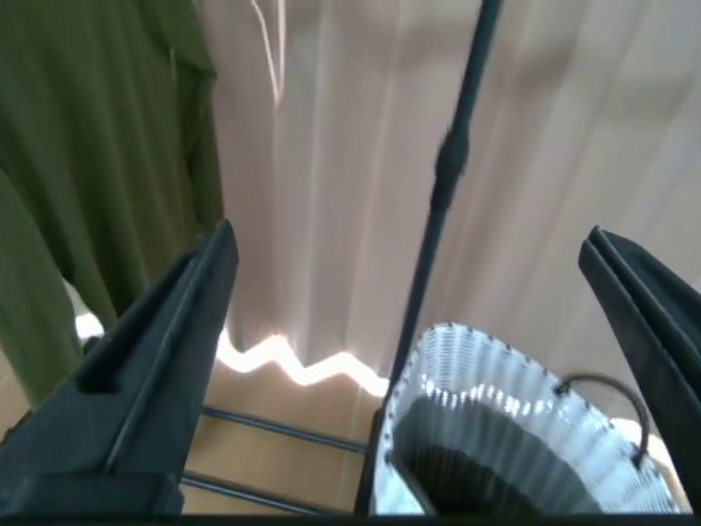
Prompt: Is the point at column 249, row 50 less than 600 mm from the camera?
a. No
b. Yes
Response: a

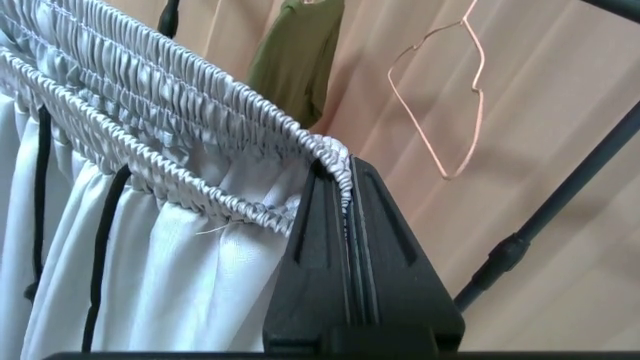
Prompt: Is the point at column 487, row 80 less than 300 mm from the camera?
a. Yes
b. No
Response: b

